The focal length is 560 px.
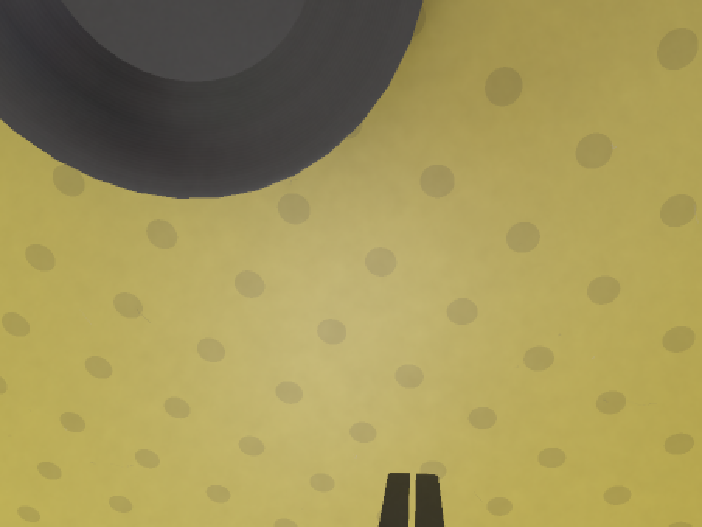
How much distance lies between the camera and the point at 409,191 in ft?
0.630

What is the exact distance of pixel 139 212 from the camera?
8.28 inches

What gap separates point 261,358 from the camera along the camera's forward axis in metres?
0.230

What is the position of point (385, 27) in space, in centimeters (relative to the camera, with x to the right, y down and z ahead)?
(1.0, -6.5, 15.4)

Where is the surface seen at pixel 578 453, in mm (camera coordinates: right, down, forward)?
(97, 81, 228)

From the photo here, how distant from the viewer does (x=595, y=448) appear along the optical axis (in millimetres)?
226

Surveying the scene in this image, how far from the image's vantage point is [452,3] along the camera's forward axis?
0.166 m

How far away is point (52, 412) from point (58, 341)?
4.1 cm

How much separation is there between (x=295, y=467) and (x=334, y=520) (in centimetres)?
3.6

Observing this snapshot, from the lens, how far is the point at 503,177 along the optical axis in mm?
185

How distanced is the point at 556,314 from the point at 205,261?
134mm

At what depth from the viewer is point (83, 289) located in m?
0.228

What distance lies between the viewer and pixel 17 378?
0.253m

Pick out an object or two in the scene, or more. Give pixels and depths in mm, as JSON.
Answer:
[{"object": "plate", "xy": [171, 28], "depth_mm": 177}]
